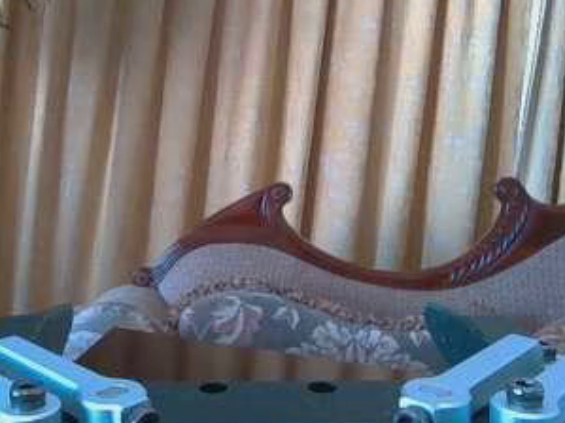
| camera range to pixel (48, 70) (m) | 2.41 |
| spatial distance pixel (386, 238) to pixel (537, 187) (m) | 0.49 |
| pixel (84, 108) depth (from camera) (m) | 2.43 |
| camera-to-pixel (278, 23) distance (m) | 2.39 |
